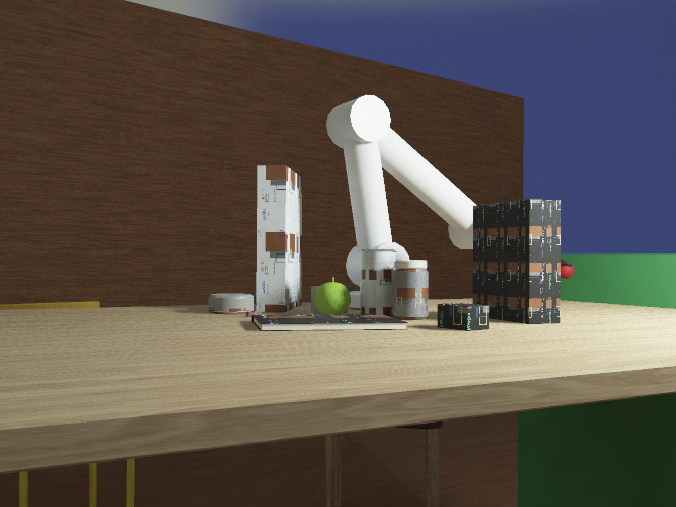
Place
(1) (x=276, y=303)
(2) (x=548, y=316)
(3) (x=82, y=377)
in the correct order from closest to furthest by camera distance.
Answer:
(3) (x=82, y=377) < (2) (x=548, y=316) < (1) (x=276, y=303)

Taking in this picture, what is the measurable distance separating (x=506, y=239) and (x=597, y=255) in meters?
0.641

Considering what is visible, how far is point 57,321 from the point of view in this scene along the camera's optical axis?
1.112 m

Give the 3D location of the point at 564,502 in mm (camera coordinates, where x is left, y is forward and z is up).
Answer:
(-587, 1831, -645)

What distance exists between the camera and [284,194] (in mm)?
1343

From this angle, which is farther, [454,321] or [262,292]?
[262,292]

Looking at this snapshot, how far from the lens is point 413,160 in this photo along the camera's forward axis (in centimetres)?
148.3

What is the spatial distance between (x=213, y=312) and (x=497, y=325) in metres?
0.517

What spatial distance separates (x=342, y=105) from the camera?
1.442m

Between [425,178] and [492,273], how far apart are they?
0.331 meters

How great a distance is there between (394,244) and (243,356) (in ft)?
2.417

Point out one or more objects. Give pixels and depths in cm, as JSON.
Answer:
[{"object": "box", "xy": [518, 261], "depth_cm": 118.1}, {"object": "can", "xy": [230, 303], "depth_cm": 128.5}]

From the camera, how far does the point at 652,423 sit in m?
1.608

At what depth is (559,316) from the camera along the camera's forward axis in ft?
3.862

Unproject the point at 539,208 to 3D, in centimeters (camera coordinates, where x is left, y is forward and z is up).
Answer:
(-33.2, 116.2, 7.4)

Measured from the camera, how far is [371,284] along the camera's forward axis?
1263 mm

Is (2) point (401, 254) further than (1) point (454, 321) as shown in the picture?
Yes

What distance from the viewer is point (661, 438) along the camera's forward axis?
1.587m
